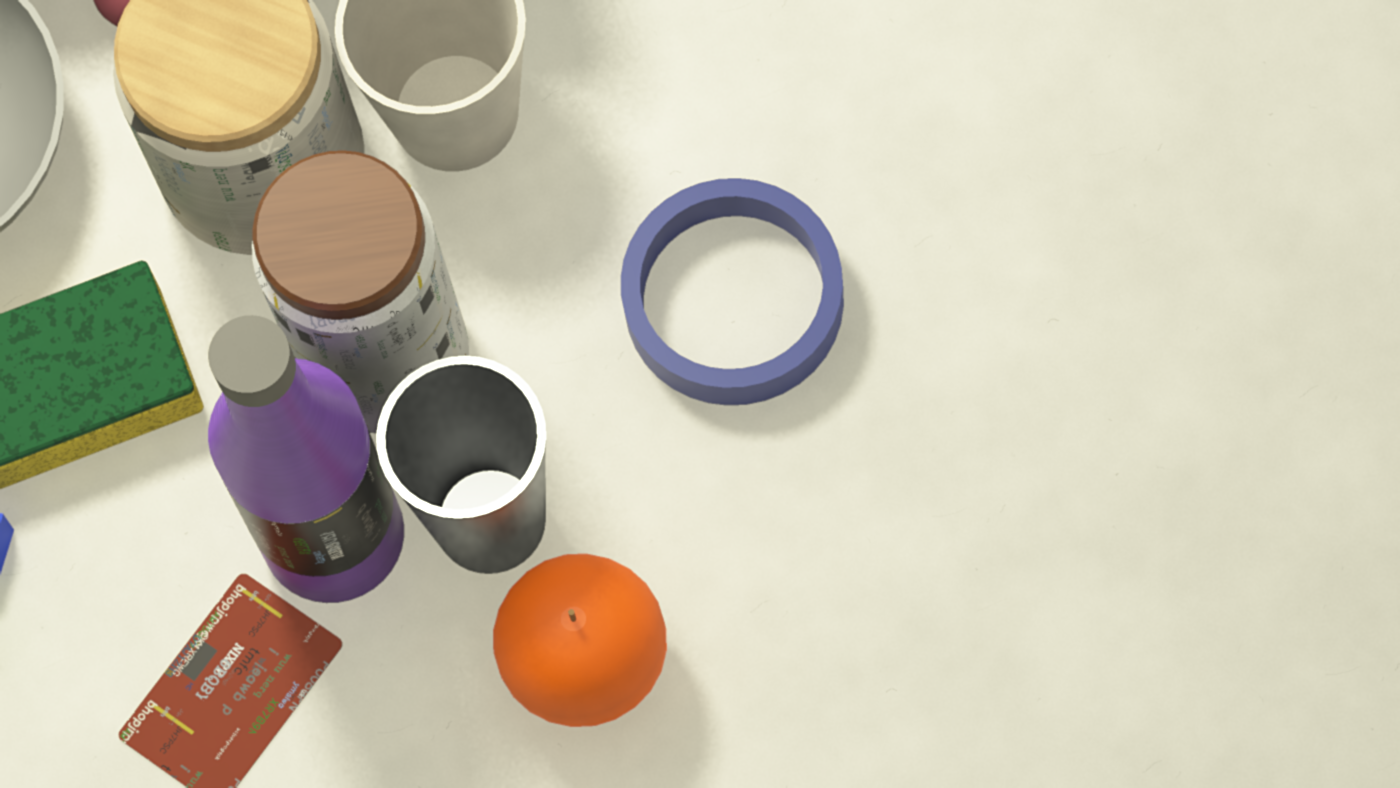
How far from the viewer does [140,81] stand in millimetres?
1792

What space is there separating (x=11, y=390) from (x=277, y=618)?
5.71 inches

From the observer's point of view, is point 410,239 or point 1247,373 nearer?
point 410,239

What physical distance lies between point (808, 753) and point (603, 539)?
12.4 centimetres

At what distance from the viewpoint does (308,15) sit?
5.895ft

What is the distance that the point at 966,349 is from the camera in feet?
6.145

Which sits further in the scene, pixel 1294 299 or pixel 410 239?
pixel 1294 299

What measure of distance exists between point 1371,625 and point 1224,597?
60 millimetres

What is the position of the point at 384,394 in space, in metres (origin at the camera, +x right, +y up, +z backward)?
(-0.128, 0.000, -1.823)

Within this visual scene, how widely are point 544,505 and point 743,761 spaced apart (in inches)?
5.18

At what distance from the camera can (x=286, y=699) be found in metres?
1.841

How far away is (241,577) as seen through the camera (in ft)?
6.097

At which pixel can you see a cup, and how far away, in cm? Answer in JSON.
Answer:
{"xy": [438, 73], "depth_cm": 192.1}

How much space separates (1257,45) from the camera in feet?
6.262

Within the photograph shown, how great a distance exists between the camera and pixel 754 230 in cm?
189.5

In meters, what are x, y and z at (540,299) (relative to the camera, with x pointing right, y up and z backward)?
(-0.067, 0.040, -1.890)

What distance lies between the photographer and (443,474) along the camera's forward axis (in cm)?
184.5

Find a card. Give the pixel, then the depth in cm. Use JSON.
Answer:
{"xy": [230, 687], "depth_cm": 184.4}
